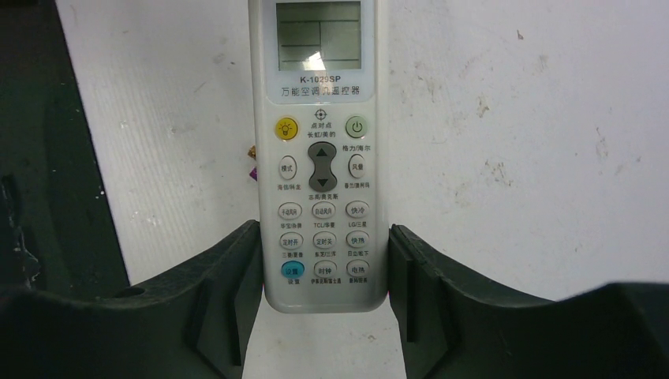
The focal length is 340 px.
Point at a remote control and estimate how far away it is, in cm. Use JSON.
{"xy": [319, 39], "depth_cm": 11.7}
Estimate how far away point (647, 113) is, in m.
0.403
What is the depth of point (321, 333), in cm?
29.7
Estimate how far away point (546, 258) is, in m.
0.358
